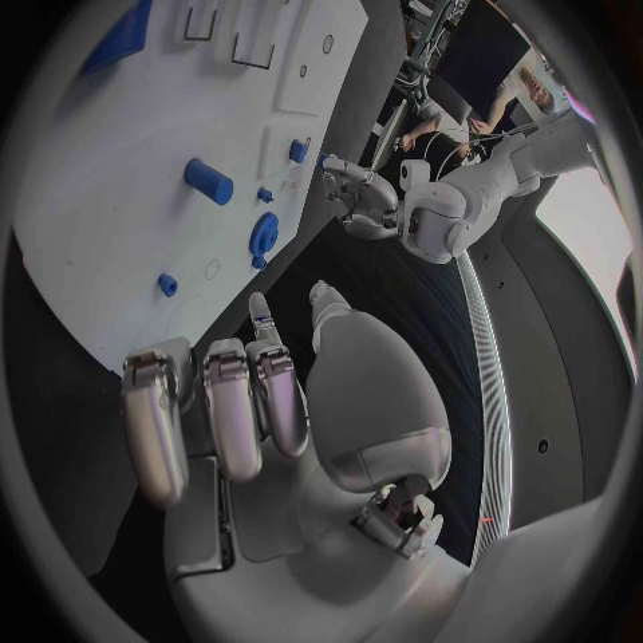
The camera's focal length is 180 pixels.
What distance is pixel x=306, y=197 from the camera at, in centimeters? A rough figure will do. Around 36 cm.
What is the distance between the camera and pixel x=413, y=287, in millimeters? Somewhere near 1296 mm.
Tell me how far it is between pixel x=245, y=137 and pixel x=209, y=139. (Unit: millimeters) Roughly 46 mm.
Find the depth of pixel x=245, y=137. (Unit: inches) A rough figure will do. About 5 in from the camera.
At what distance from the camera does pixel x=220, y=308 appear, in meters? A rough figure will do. Looks like 0.26 m.
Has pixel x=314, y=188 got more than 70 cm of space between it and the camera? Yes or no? no
